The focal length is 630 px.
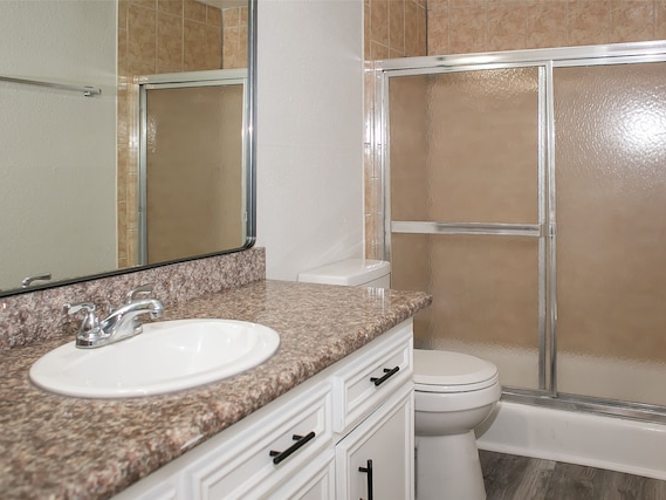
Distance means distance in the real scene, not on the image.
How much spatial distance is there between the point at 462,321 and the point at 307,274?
97 cm

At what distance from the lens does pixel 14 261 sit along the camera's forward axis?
122 centimetres

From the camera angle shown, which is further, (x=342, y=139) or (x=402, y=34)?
(x=402, y=34)

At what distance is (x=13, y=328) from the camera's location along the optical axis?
1183mm

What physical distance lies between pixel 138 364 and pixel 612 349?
2064mm

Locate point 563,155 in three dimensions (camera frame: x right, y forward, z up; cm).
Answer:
(96, 260, 39)

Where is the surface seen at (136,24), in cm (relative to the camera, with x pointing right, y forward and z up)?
(-46, 149, 53)

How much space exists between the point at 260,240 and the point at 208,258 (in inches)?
12.2

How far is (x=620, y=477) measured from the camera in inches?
97.9

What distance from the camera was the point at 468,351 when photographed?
9.38ft

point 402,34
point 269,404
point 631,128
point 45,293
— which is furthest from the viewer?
point 402,34

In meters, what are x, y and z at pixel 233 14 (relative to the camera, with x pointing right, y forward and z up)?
(-0.29, 1.88, 0.70)

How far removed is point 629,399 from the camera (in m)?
2.60

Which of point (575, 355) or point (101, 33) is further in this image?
point (575, 355)

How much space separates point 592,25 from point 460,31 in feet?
2.30

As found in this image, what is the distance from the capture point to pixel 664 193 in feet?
8.12

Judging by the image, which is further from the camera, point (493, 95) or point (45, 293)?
point (493, 95)

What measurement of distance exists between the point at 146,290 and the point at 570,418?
1938 millimetres

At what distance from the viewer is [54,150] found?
1.28 meters

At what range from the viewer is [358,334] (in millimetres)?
1292

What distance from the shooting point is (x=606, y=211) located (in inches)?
101

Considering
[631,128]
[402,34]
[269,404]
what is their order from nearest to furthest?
[269,404] → [631,128] → [402,34]

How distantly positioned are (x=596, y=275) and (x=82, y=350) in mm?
2113
